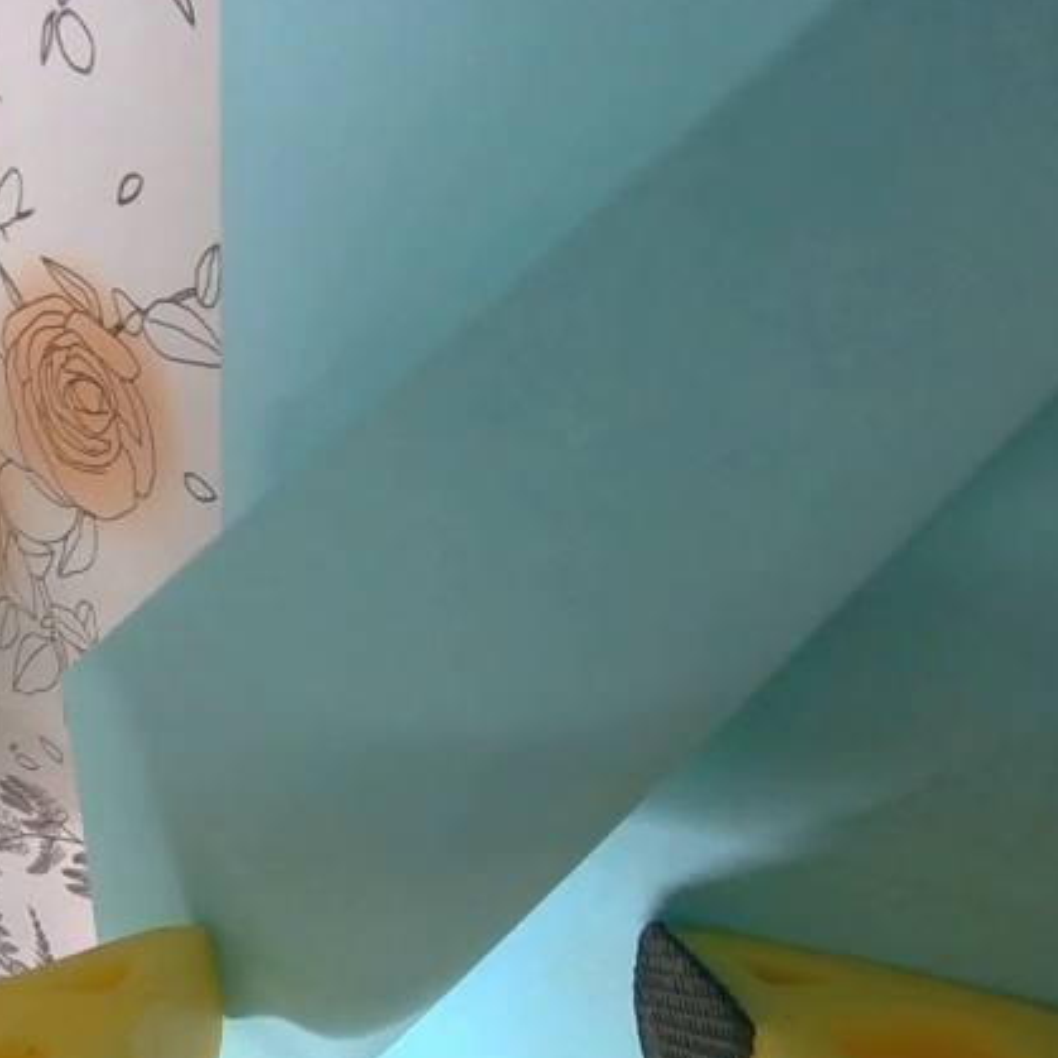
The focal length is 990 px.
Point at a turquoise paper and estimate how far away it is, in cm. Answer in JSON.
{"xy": [402, 698], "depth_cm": 8.2}
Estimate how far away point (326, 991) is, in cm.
9.8
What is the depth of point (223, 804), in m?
0.09
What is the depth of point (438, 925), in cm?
9.1
